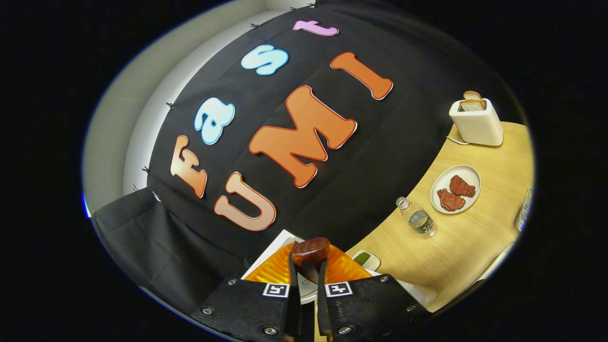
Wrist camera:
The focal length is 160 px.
**Question:** What's the distance from my viewpoint to the point at [328, 60]?
**Answer:** approximately 487 mm

**Question:** Which has the larger depth value, the point at [264, 77] or the point at [176, 174]?
**Answer:** the point at [176, 174]

**Question:** Tell me the distance between the camera and the point at [198, 163].
**Answer:** approximately 626 mm

**Question:** At what distance from the camera does the point at [390, 87] appear?
**Answer:** approximately 503 mm

**Question:** What is the distance between the camera and the point at [370, 101]?
**Answer:** approximately 531 mm

